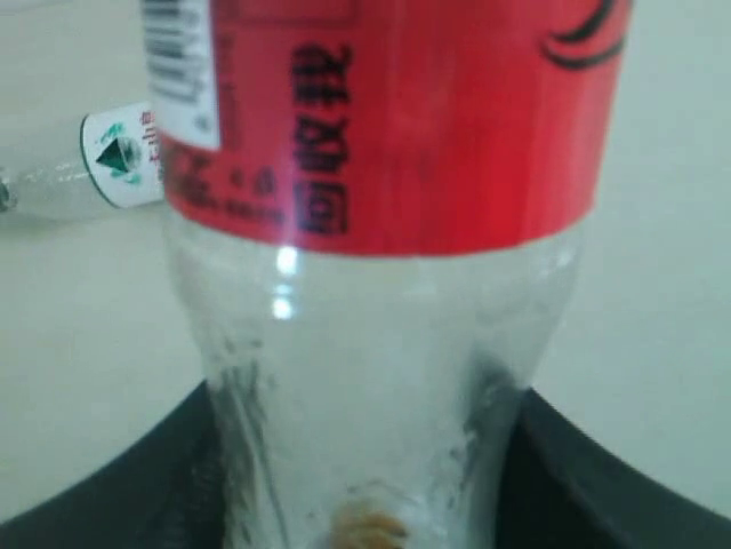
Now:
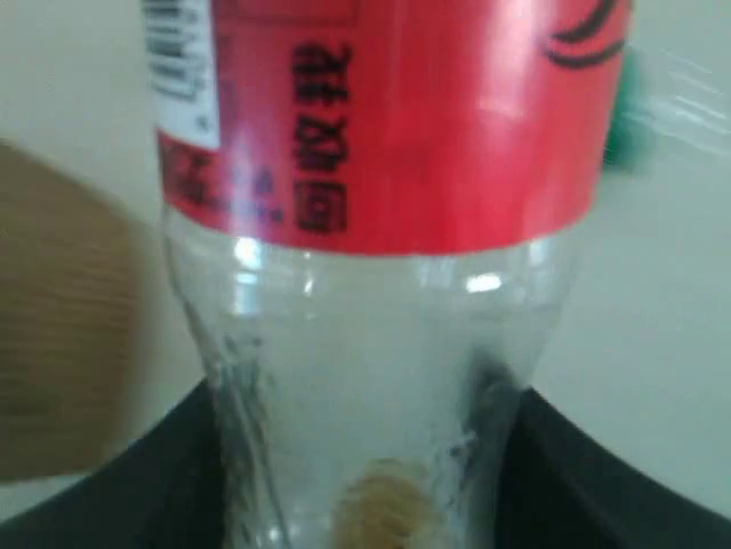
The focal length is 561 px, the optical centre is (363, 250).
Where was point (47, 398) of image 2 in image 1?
out of view
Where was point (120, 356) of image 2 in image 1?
out of view
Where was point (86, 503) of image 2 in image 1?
on the gripper
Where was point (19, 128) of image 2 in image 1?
out of view
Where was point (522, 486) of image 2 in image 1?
on the gripper
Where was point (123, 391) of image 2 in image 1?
out of view
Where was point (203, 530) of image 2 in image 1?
on the gripper
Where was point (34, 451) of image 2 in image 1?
out of view
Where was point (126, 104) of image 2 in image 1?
out of view
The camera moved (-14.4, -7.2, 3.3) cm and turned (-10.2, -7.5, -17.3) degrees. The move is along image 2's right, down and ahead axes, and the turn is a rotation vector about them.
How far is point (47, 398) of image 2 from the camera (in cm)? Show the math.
In image 1: out of view, so can't triangulate
Estimated depth ≈ 29.3 cm
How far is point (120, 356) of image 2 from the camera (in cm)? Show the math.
In image 1: out of view, so can't triangulate
Estimated depth ≈ 35.2 cm
